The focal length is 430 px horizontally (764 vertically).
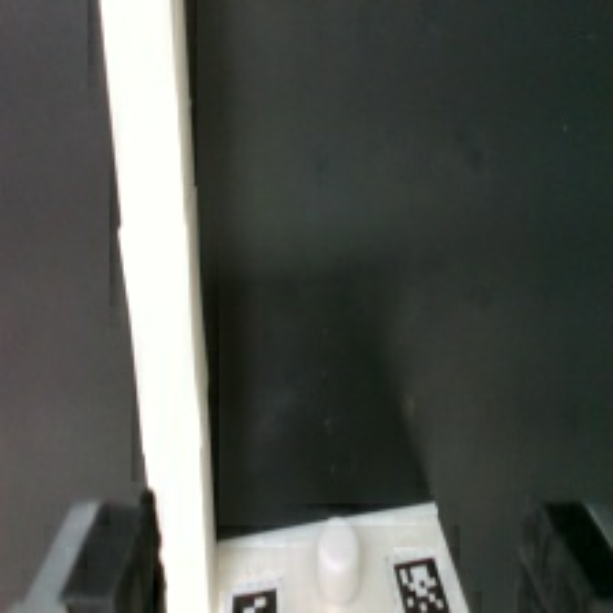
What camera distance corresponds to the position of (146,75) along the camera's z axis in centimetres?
13.3

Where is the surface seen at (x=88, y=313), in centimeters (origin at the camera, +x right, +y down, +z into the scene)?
(-9.1, 0.3, 17.9)

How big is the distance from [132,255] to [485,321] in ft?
0.514

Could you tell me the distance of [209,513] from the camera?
0.637 feet

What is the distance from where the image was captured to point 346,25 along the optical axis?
16.8cm

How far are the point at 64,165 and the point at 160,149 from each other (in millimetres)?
52

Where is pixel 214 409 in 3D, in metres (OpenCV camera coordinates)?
(-0.044, 0.028, 0.198)

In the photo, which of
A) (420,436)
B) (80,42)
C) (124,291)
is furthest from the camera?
(420,436)

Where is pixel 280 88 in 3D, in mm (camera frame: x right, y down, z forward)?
(-12, -47, 170)

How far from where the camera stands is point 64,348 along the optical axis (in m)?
0.181

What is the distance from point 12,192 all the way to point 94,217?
29mm

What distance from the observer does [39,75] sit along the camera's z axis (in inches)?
6.16

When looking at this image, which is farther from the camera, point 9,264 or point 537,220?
point 537,220

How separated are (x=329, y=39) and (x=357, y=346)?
78mm

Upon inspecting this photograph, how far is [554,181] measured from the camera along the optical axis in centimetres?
19.5

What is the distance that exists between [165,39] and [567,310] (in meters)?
0.194

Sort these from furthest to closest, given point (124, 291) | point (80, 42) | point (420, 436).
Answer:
point (420, 436), point (124, 291), point (80, 42)

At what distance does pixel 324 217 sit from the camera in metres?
0.184

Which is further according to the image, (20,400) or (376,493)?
(376,493)

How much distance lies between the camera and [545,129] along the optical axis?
0.189 meters

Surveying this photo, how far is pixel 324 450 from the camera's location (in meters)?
0.211

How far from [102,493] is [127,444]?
0.019 meters

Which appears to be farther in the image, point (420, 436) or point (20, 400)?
point (420, 436)
